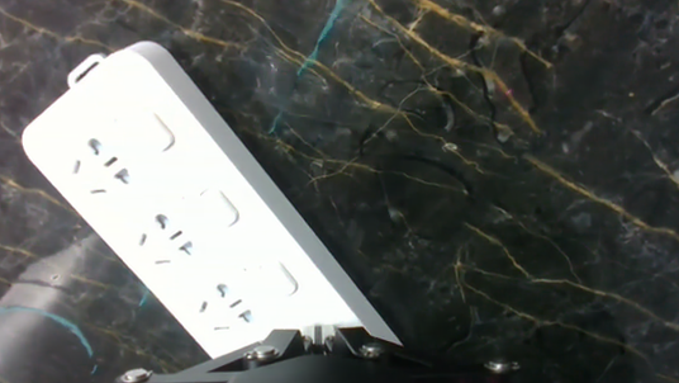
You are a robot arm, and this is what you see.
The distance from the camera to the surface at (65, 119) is 9.3in.
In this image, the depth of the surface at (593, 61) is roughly 9.2in.
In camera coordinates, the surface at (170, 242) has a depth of 10.0in.
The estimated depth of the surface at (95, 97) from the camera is 9.1in.
